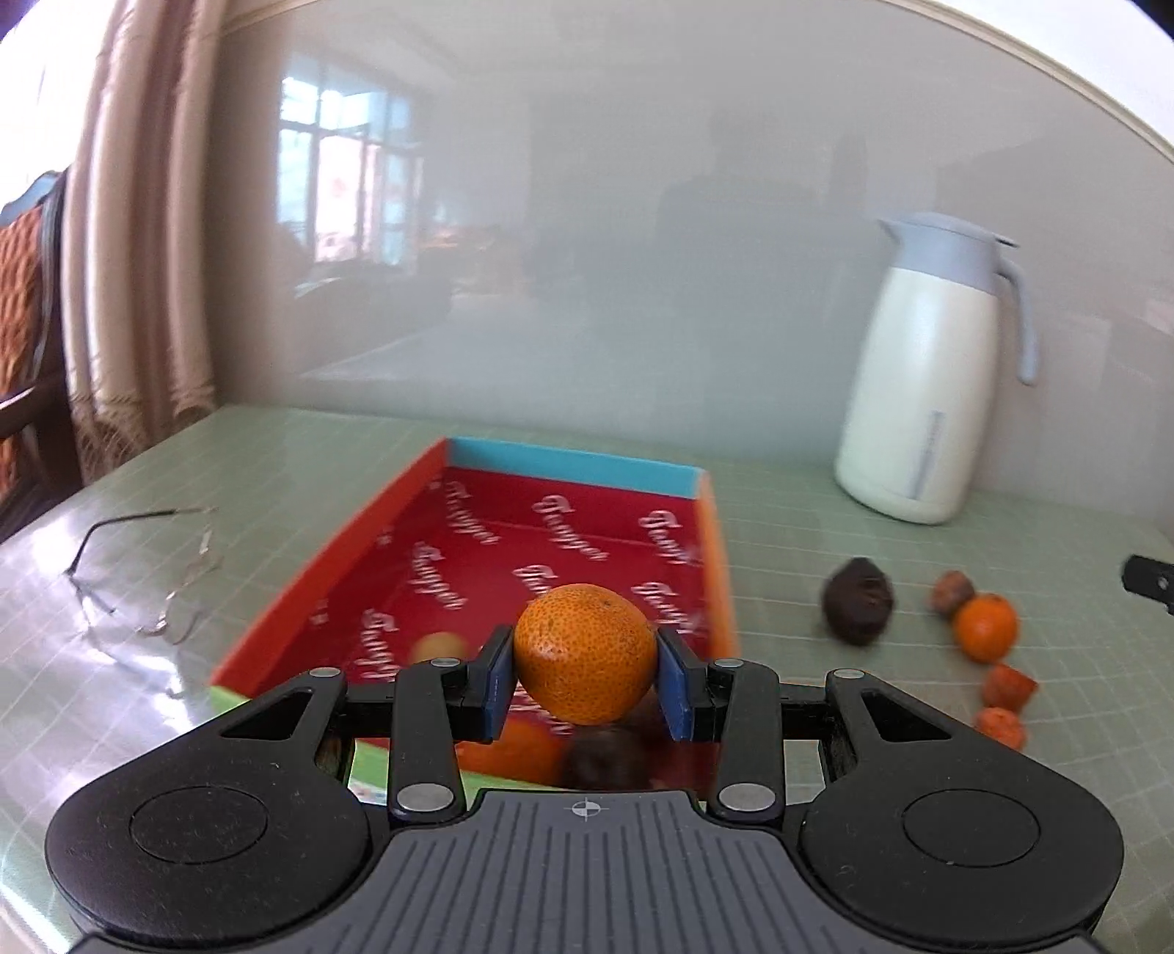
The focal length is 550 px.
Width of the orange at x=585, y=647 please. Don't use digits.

four centimetres

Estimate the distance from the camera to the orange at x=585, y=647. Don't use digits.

twelve centimetres

